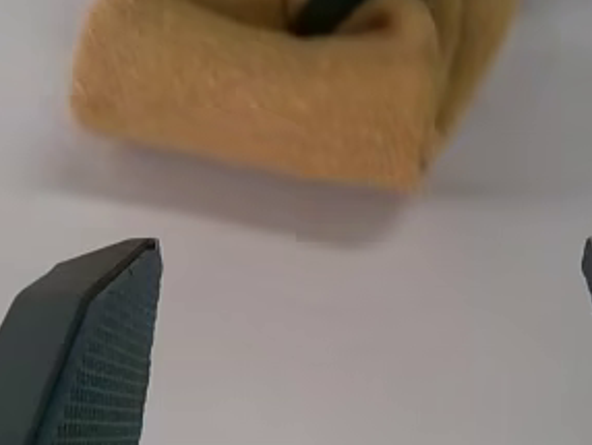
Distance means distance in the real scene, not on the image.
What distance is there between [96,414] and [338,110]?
0.111 meters

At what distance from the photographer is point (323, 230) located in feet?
0.603

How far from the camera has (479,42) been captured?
0.193m

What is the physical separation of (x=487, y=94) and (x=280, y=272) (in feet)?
0.243

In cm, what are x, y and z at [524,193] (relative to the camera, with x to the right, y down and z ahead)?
(5.3, -0.7, 18.9)

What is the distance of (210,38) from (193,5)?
1.1cm

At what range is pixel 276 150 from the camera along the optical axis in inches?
7.04

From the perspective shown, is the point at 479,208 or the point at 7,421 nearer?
the point at 7,421

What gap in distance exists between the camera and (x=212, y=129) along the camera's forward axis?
180mm

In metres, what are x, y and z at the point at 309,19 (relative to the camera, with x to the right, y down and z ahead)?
(0.003, -0.046, 0.185)

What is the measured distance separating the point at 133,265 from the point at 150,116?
9.4 centimetres

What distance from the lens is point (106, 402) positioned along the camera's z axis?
78 millimetres

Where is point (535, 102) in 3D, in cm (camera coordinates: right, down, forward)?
(6.1, -3.0, 20.6)

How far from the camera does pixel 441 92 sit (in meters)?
0.185

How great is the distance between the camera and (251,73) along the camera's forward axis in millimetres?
176

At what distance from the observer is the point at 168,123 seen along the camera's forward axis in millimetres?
182

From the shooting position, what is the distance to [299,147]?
17.7 cm

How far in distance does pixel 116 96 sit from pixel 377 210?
0.211 ft
